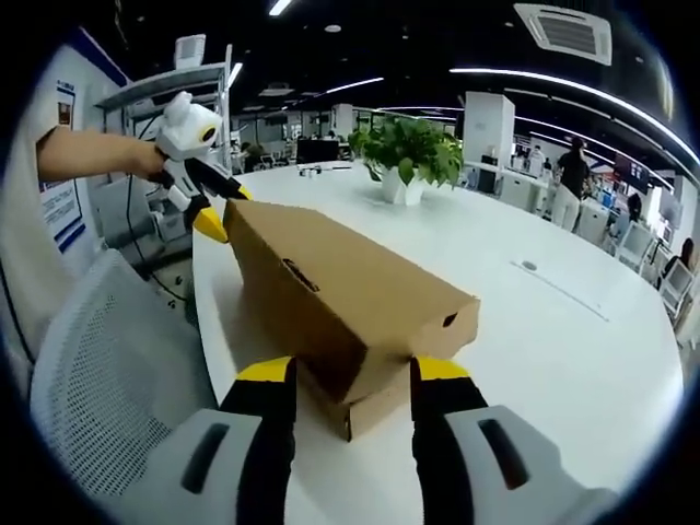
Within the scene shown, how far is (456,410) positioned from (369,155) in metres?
0.703

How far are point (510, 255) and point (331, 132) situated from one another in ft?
20.998

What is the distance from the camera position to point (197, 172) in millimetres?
255

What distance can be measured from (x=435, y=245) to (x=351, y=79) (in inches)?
234.37

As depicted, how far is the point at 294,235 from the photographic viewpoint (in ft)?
0.614

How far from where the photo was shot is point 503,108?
352.0 centimetres

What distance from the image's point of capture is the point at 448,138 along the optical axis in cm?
60.3

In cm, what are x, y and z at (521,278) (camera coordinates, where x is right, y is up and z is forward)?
(34.2, -4.0, 37.1)

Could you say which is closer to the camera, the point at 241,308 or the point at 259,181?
the point at 241,308

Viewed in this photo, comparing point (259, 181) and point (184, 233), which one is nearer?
point (259, 181)

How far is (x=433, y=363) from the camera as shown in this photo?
95 mm

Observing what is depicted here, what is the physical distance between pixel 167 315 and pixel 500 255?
2.045 feet

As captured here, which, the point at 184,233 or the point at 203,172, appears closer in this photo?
the point at 203,172

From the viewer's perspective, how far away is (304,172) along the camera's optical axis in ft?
3.849

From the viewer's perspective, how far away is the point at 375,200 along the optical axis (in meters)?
0.772

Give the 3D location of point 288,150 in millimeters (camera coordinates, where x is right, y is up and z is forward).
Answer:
(-1596, 2748, 5257)

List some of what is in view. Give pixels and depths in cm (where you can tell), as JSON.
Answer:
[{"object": "grey mesh chair", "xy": [109, 372]}, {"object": "lid", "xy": [361, 290], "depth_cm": 13.0}]

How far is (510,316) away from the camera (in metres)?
0.286
